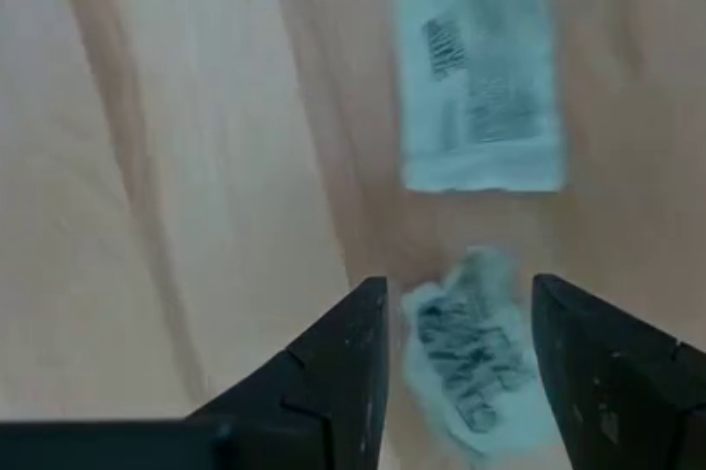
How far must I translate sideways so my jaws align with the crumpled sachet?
Right: 0.005 m.
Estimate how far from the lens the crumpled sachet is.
0.125 m.
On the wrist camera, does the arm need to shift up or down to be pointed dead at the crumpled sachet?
Down.
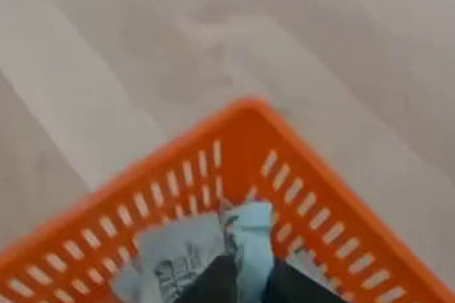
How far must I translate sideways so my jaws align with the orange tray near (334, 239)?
Right: 0.036 m.
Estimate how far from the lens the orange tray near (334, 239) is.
0.151 m.
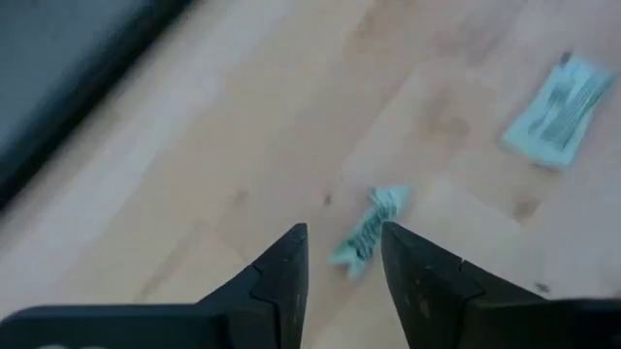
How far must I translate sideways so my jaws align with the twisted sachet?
Right: 0.018 m.
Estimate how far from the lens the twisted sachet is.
0.160 m.
